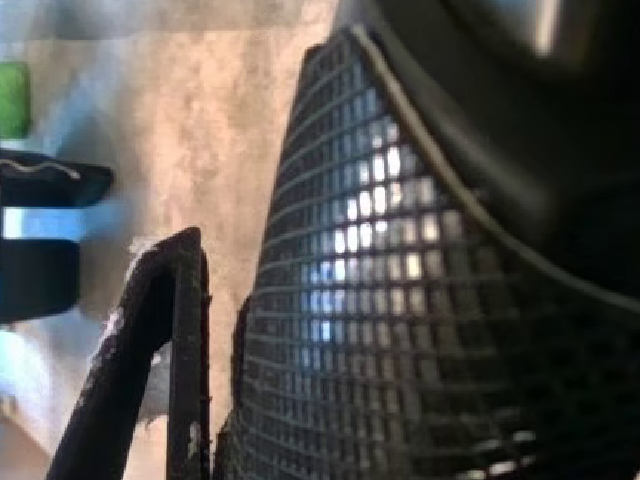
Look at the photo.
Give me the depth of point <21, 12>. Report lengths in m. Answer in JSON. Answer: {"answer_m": 3.537}
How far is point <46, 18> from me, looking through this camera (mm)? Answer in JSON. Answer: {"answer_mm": 3306}
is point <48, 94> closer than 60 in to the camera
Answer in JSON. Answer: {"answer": false}
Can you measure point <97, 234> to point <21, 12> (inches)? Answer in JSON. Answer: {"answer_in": 42.9}
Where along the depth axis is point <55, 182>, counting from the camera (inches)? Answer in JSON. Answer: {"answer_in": 110.1}
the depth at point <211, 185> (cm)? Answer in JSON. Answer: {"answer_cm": 239.0}
